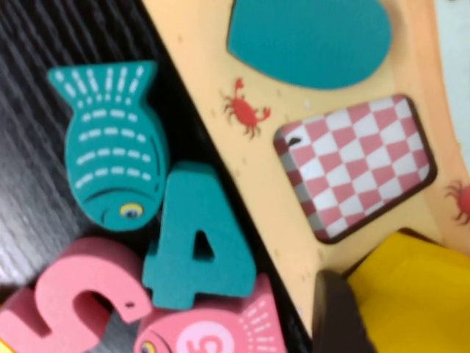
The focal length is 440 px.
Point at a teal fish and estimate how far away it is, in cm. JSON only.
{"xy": [116, 145], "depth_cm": 9.8}
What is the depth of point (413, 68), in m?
0.101
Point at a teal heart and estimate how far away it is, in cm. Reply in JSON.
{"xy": [322, 44], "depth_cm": 9.5}
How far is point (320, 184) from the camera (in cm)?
11.0
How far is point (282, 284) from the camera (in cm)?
12.2
